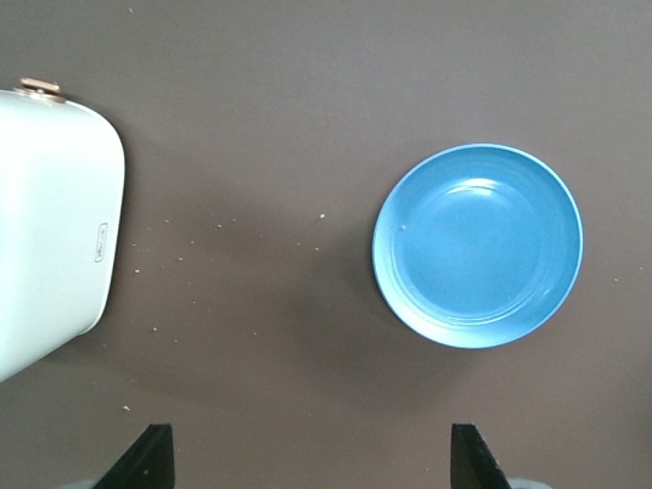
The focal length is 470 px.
### What's the spatial distance between the spot at [442, 299] and the blue plate at [479, 245]?
66 mm

### The blue plate at [479, 245] is how far from the camera?
457 mm

### I need to know which is nearer the camera, the spot at [316, 391] or the spot at [372, 61].
the spot at [372, 61]

### Say the depth of the spot at [590, 117].
435 mm

### The spot at [411, 231] closer than 240 mm to the lens?
no

### how far between the spot at [287, 274] and the spot at [411, 231]
132 mm

